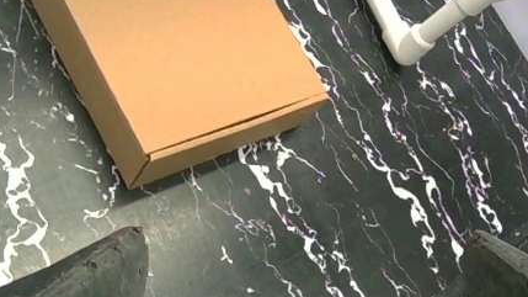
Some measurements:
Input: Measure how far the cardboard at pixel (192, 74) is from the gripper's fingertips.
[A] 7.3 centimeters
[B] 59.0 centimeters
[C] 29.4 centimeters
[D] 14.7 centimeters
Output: [C]
